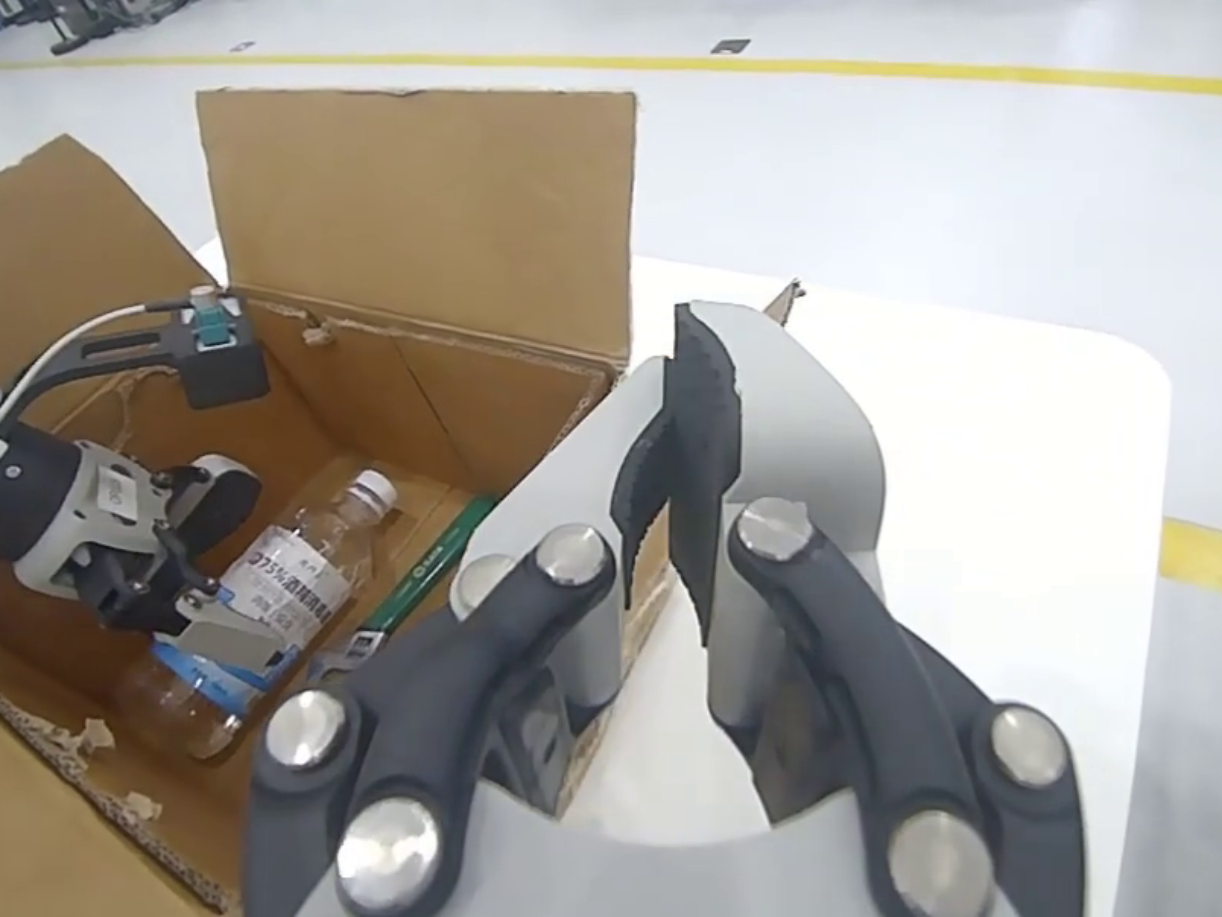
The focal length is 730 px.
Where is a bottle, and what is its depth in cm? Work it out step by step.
Location: (301, 572)
Edges: (228, 572), (309, 646)
Apparent span = √((309 − 228)² + (646 − 572)²) = 110 px
Physical span ≈ 6.1 cm
Depth = focal length × physical span / apparent span = 730 × 6.1 / 110 = 40.5 cm
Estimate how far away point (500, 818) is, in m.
0.06
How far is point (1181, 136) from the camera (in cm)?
165.5
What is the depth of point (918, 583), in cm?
40.4
